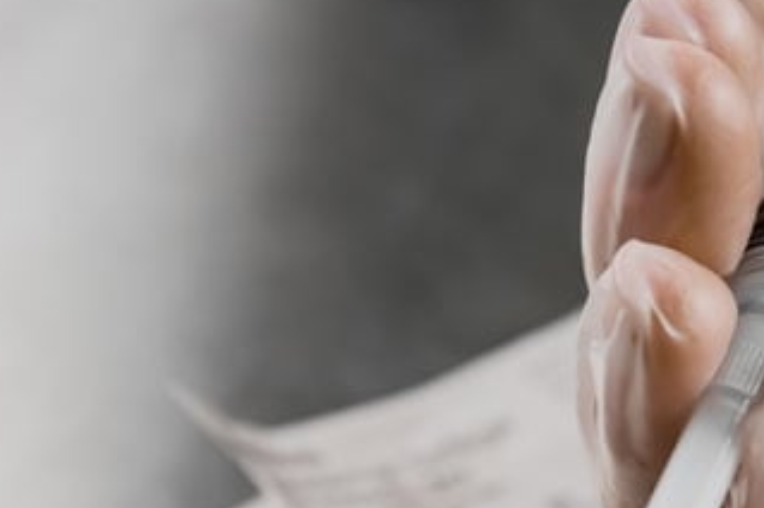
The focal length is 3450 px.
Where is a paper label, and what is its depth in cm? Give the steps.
Pixel: (441, 485)
Edge pixels: (264, 494), (590, 470)
Apparent span = sqrt((590 - 264)**2 + (494 - 470)**2) = 327 px
True span ~ 4.9 cm
Distance = focal length * true span / apparent span = 3450 * 4.9 / 327 = 51.7 cm
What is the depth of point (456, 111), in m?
0.579
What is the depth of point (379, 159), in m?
0.566
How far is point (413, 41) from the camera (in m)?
0.590
